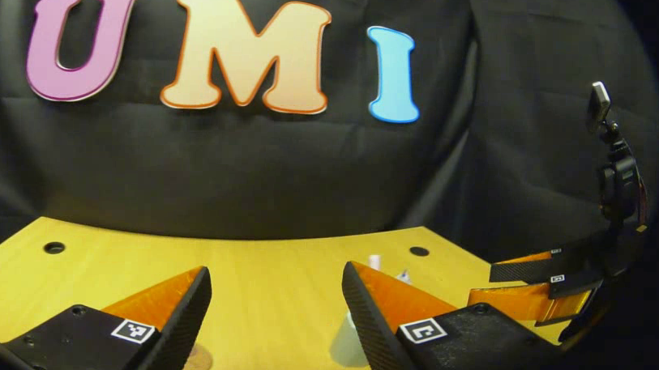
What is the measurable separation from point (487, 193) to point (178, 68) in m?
0.93

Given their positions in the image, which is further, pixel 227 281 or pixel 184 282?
pixel 227 281

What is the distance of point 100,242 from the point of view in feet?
1.21

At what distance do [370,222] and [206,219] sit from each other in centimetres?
43.0

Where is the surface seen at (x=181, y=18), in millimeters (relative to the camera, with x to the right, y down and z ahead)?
(-280, -379, 354)

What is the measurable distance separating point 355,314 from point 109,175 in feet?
1.72

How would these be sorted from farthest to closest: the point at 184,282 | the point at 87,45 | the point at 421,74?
the point at 421,74 > the point at 87,45 > the point at 184,282

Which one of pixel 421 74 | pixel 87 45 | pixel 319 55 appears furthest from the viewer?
pixel 421 74

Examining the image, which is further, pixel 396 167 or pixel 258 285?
pixel 396 167

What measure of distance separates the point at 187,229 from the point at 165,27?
0.49 meters

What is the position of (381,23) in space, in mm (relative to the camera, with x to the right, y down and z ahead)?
(162, -474, 556)

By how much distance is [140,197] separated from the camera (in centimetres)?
42.5

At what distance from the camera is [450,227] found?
33.19 inches

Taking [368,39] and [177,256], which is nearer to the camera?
[177,256]

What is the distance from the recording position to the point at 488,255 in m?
0.71

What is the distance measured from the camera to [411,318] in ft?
0.29

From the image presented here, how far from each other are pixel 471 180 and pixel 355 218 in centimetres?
45.0

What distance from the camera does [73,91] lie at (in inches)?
10.90

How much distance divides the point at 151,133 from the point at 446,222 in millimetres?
900

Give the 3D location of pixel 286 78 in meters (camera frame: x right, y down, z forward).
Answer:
(-0.084, -0.251, 0.494)

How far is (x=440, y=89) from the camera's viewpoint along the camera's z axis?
2.282 feet

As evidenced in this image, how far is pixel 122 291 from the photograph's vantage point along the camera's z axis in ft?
0.93

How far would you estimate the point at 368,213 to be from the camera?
697 millimetres
